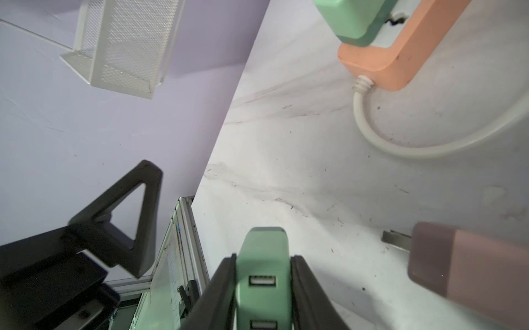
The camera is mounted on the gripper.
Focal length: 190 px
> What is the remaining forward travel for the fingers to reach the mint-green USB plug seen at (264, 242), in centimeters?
0.6
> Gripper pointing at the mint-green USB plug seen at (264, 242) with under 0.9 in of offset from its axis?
yes
